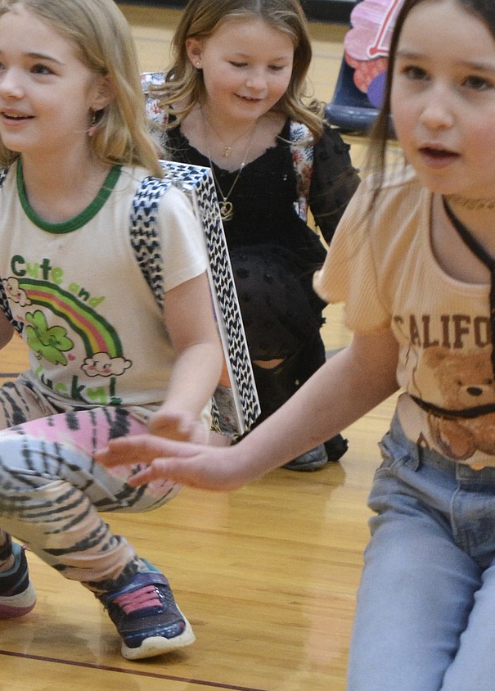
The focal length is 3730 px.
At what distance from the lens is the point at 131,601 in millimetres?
4097

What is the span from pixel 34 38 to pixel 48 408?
1.50ft

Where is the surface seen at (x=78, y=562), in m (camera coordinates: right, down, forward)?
(-0.19, 0.24, 4.08)

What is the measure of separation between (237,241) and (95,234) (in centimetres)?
177

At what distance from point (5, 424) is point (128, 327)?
0.18 meters

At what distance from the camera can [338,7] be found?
18996 mm

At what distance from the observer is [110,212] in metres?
4.13

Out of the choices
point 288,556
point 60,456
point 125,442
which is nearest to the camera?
point 125,442

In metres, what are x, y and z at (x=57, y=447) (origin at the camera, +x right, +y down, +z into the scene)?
(-0.20, 0.11, 4.01)

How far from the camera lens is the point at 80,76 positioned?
413 cm

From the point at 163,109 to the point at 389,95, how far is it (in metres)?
2.94

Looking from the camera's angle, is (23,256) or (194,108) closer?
(23,256)

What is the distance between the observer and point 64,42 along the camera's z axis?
4096mm

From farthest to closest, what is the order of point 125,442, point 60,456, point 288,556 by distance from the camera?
point 288,556 → point 60,456 → point 125,442

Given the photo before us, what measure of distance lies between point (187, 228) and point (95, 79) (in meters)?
0.22

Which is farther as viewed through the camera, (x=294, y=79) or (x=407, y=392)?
(x=294, y=79)

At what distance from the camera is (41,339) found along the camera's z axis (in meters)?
4.23

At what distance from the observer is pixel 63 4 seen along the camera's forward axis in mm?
4101

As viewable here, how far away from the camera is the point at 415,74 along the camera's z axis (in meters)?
2.66

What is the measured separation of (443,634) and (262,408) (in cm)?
325

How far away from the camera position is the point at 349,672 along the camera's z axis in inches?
107

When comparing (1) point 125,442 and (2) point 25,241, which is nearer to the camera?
(1) point 125,442

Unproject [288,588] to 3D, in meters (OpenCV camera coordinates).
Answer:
(0.05, 0.30, 4.63)
